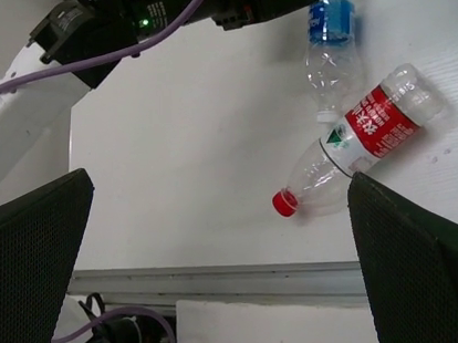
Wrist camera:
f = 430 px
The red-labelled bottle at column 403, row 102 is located 13 inches from the end effector's fingertips.
